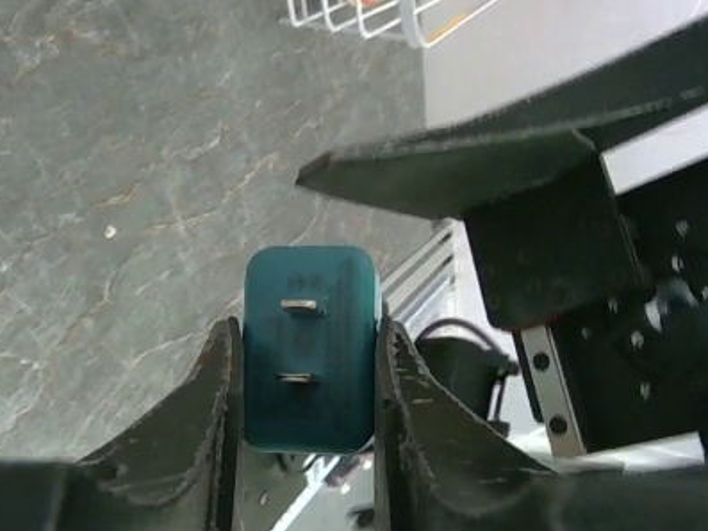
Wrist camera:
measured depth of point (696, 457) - 19.6 cm
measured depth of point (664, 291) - 20.5 cm
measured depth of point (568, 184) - 21.4 cm
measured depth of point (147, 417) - 9.1 cm
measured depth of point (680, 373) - 19.4 cm
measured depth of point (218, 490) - 8.2 cm
